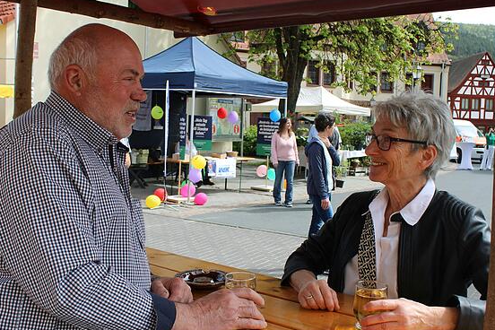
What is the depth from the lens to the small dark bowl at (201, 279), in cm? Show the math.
Edges: (175, 276), (226, 276)
Physical size across the line of sight ≈ 21.3 cm
Size in pixels = 226 − 175 = 51 px
Focal length ≈ 610 px
Depth = focal length × physical size / size in pixels = 610 × 21.3 / 51 = 254.8 cm
